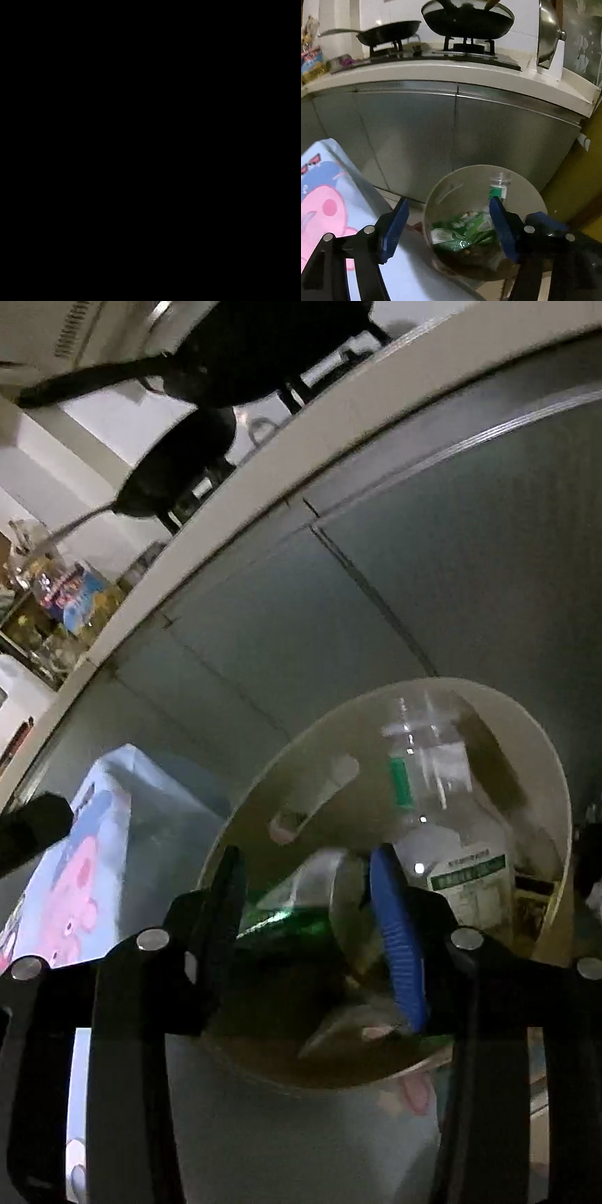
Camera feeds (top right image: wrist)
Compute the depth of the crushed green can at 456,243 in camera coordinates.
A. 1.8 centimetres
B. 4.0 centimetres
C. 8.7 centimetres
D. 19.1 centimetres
D. 19.1 centimetres
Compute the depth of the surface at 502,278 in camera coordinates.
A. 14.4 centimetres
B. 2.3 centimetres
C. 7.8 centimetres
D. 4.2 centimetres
A. 14.4 centimetres
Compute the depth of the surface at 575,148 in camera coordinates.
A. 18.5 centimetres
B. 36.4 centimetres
B. 36.4 centimetres
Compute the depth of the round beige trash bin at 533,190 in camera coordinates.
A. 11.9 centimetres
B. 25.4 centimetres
B. 25.4 centimetres
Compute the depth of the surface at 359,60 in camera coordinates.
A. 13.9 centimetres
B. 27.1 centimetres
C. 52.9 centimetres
C. 52.9 centimetres
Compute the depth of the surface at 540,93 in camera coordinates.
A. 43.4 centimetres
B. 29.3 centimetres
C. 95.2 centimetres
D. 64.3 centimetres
B. 29.3 centimetres
